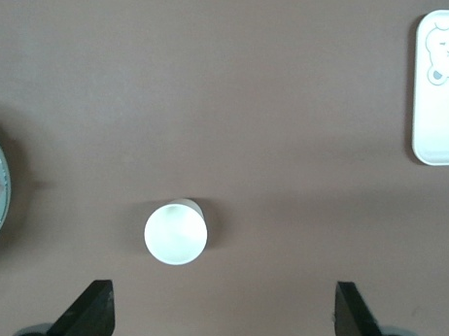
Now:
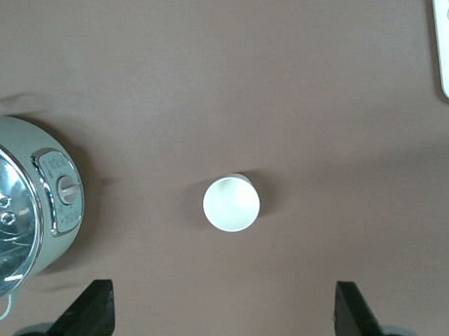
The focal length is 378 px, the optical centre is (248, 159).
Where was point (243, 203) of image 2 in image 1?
[189, 234]
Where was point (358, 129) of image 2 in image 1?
[322, 173]
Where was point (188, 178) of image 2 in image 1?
[133, 195]
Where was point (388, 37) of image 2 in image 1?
[367, 85]
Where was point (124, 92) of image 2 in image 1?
[79, 91]
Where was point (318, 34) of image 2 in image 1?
[297, 68]
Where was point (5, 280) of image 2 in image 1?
out of view
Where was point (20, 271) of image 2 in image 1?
out of view
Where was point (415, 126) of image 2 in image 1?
[380, 180]
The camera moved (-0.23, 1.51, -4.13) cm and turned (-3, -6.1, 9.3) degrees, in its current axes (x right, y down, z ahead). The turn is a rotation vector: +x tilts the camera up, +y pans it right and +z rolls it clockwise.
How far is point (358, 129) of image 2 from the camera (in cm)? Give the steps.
Same point in image 1: (322, 173)
Lens distortion: small
Corrected for the turn = (322, 173) rotated by (3, 6.1, -9.3) degrees = (364, 138)
Shift in y = 138 - 129 = 9 px, too small to triangulate
Depth by eye ≈ 57.6 cm
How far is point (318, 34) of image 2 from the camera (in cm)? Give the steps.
Same point in image 1: (297, 68)
Lens distortion: small
Corrected for the turn = (297, 68) rotated by (3, 6.1, -9.3) degrees = (322, 35)
Shift in x = 322 - 318 = 4 px, too small to triangulate
Depth by eye ≈ 55.7 cm
